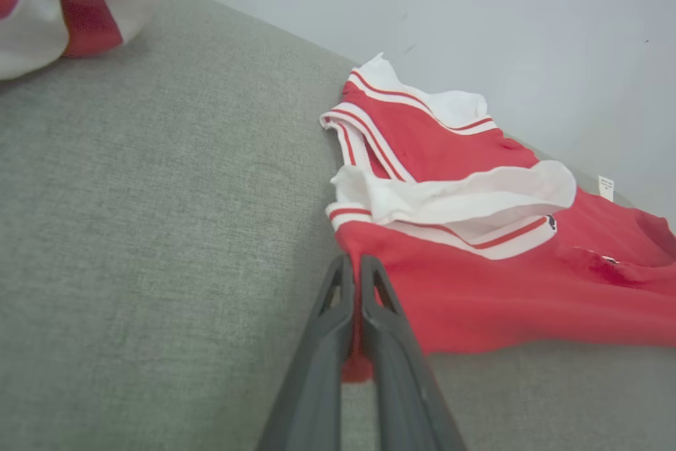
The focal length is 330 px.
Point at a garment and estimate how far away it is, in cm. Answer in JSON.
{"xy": [523, 263], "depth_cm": 18.4}
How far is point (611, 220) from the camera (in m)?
0.318
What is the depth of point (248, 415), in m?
0.102
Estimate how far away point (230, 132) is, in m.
0.168
